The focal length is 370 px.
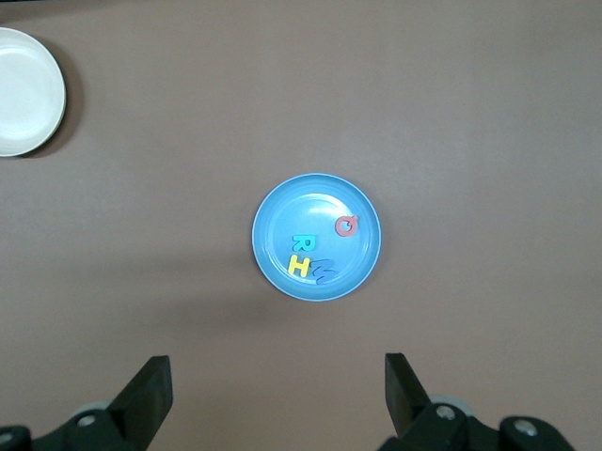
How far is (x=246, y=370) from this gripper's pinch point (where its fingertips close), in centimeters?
47.5

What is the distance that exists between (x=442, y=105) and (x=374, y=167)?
0.142 meters

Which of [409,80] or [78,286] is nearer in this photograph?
[409,80]

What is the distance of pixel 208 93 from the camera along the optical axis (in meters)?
0.577

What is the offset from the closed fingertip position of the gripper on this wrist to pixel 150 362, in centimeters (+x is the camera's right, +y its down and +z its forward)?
(-4.8, -0.8, -2.4)

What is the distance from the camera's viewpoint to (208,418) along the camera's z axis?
23.79 inches

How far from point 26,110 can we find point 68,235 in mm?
212

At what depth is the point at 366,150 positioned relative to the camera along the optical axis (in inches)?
22.54

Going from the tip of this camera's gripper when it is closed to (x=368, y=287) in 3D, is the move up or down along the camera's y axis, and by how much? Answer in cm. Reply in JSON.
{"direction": "down", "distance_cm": 3.6}

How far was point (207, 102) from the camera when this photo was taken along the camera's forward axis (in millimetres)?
578

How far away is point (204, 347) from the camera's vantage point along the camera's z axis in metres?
0.598

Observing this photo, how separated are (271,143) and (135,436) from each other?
50.2 centimetres

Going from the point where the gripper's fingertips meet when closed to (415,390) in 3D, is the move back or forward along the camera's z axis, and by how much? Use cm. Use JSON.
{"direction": "back", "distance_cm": 4.6}

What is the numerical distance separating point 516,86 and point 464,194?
183 millimetres

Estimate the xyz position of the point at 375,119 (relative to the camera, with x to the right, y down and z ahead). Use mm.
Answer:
(114, -168, 569)

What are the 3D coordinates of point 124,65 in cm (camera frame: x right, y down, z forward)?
(-28.7, -26.0, 58.0)

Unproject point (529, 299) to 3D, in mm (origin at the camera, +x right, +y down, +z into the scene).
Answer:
(360, 115, 574)

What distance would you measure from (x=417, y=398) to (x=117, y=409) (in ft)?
0.310

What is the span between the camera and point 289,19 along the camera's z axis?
0.566m

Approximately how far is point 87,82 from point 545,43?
2.372 feet

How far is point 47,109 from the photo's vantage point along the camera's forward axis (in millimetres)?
581

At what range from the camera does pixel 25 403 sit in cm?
61.6

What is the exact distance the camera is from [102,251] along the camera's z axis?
597 mm
